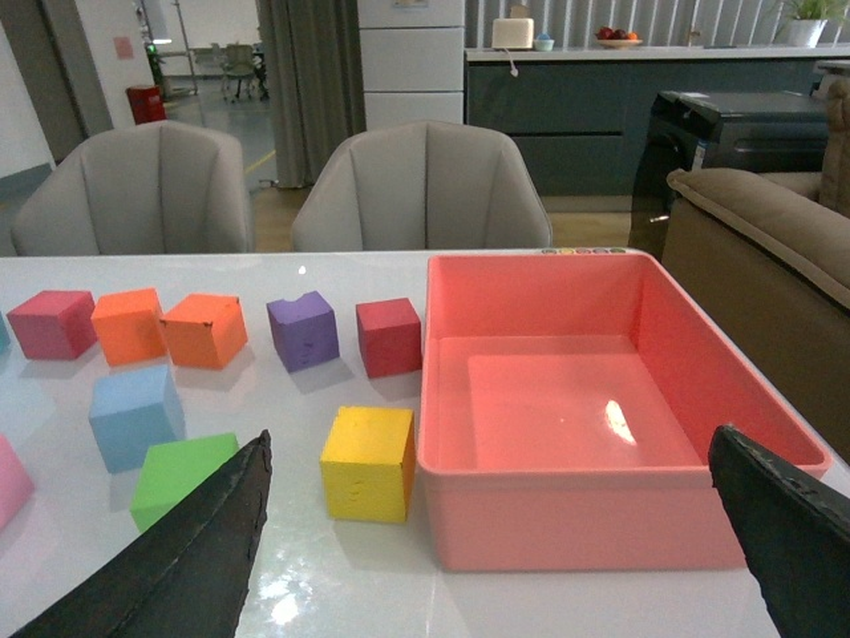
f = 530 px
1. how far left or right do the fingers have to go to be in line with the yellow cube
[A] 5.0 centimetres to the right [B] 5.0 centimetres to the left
[B]
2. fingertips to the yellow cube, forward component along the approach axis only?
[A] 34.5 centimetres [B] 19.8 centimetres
[B]
